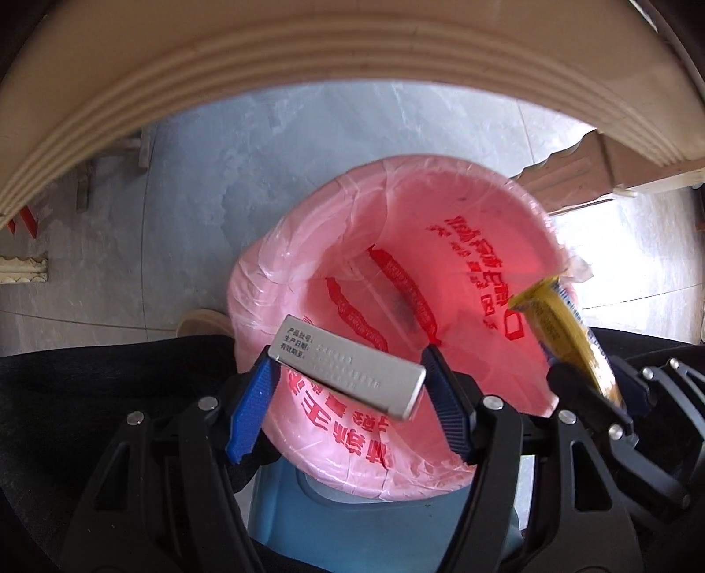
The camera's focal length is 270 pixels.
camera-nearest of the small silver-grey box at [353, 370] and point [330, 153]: The small silver-grey box at [353, 370]
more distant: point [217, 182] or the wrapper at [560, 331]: Point [217, 182]
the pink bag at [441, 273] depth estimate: 35 cm
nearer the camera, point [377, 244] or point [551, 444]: Point [551, 444]
